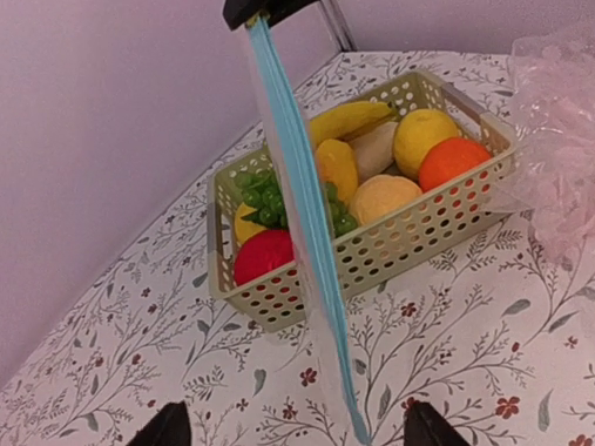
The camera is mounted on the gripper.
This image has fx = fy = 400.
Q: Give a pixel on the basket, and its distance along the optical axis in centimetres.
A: (430, 225), 32.6 centimeters
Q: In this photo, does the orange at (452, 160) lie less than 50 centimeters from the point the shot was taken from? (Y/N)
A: Y
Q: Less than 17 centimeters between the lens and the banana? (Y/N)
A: N
